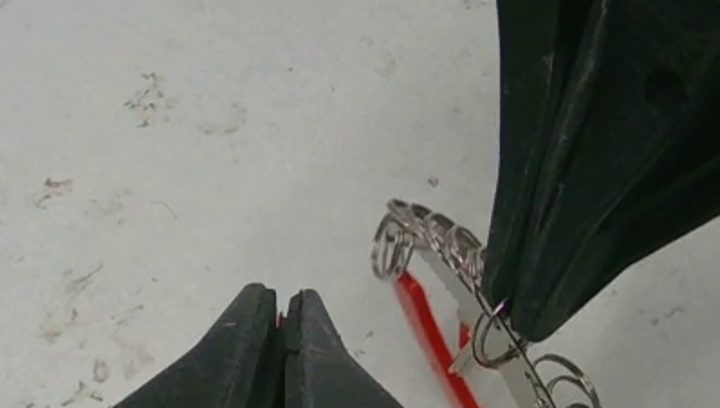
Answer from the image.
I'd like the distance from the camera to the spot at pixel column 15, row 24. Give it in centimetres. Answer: 45.5 cm
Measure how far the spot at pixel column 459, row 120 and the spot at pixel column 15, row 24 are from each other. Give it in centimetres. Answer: 27.2 cm
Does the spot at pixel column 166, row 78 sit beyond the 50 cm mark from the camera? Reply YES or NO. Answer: NO
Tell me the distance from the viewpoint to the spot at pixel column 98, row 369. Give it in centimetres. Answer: 32.7 cm
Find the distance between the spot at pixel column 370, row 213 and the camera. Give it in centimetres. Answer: 35.9 cm
